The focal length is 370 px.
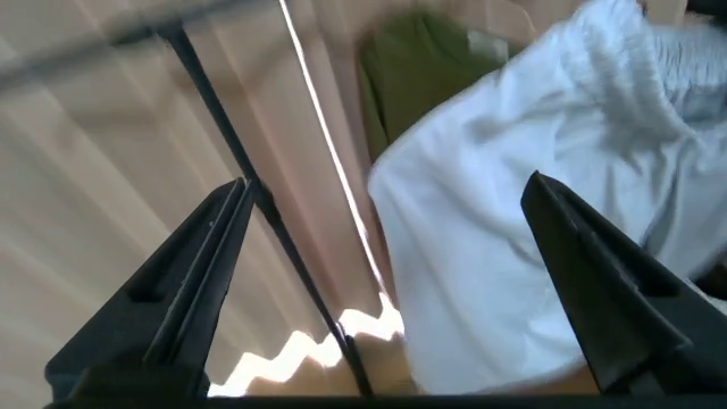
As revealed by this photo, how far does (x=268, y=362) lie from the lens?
1.327 m

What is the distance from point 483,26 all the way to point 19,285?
3.689 feet

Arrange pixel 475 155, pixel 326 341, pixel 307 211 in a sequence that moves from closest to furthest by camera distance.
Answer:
pixel 475 155, pixel 307 211, pixel 326 341

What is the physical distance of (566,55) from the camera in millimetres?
267

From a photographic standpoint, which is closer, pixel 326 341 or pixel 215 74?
pixel 215 74

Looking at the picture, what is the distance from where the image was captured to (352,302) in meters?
1.257

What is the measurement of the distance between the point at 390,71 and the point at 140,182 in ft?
1.745

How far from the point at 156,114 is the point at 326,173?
36.1cm

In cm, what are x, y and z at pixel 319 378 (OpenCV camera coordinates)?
(-13.6, 60.7, 127.5)

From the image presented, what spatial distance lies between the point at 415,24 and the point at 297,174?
0.426 metres

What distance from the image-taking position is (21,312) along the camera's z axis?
0.825m

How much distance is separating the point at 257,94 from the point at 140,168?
26.8cm

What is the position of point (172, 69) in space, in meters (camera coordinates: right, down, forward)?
(-0.319, -0.229, 0.628)

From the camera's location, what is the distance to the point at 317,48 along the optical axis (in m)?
0.651

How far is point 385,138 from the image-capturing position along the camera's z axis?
0.811 m

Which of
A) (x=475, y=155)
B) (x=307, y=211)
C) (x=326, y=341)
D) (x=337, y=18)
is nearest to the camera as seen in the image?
(x=475, y=155)

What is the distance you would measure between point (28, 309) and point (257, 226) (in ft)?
1.751

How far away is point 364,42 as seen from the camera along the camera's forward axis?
27.08 inches

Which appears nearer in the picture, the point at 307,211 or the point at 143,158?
the point at 143,158

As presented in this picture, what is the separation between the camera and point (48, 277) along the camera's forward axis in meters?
0.793

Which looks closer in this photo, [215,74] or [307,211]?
[215,74]

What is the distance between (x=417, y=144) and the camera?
1.017ft

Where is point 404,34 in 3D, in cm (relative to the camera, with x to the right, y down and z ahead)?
(7.6, -27.9, 60.9)
